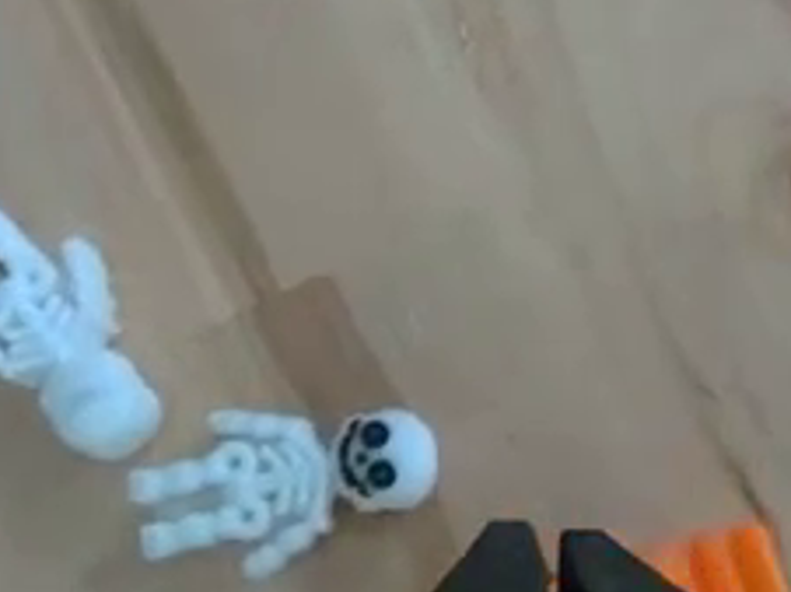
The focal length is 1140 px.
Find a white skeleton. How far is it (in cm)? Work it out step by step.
Position in the image: (260, 488)
Opposite edges: (131, 495), (428, 495)
Span in pixels = 428 − 131 = 297 px
True span ≈ 3.4 cm
Distance from the camera = focal length × true span / span in pixels = 1140 × 3.4 / 297 = 13.1 cm
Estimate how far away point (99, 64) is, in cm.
14.9
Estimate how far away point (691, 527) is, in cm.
13.7
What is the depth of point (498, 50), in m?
0.15
